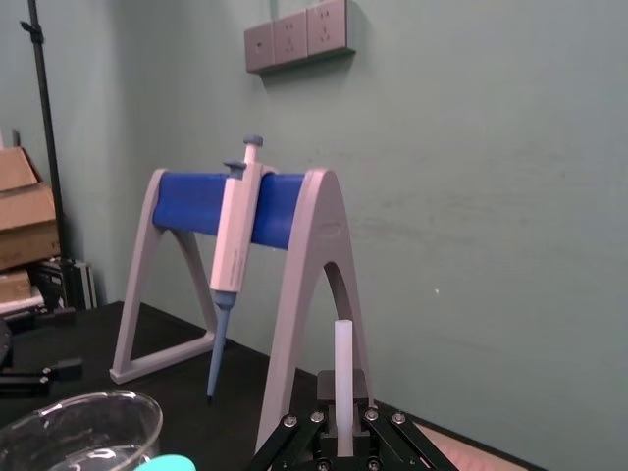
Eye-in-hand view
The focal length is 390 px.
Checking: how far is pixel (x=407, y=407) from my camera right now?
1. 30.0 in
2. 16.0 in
1
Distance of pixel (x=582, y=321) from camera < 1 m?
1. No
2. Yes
2
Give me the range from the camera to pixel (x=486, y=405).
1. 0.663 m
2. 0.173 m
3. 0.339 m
1
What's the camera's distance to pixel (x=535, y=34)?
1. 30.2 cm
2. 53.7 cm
2
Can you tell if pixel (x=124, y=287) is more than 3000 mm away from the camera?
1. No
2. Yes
1
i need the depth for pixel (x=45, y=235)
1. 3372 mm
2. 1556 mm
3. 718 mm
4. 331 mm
2
